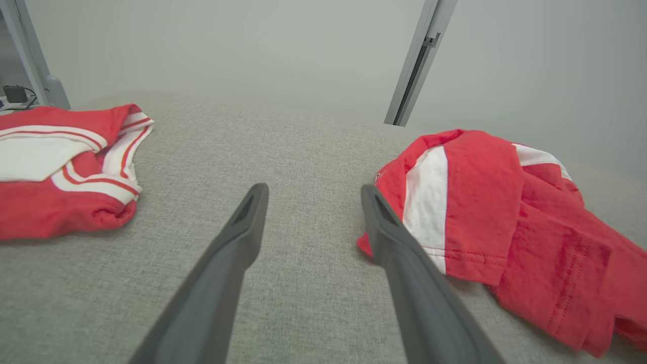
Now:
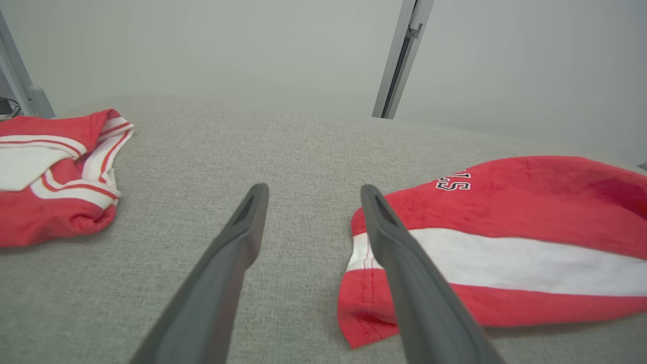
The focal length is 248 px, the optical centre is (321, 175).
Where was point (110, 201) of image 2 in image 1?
[131, 197]
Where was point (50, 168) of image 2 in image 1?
[71, 160]
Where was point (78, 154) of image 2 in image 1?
[99, 148]
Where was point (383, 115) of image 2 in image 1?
[395, 122]
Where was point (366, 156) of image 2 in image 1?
[384, 164]
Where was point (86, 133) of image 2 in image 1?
[107, 127]
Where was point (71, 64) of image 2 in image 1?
[89, 57]
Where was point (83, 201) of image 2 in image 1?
[105, 195]
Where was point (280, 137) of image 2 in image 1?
[298, 140]
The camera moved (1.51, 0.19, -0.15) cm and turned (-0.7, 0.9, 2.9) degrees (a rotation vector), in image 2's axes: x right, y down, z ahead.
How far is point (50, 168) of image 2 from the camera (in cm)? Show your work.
Match in image 1: (71, 160)
Lens distortion: too large to triangulate
Depth ≈ 20.5 cm
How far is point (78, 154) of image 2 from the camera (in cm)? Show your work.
Match in image 1: (99, 148)
Lens distortion: too large to triangulate
Depth ≈ 22.5 cm
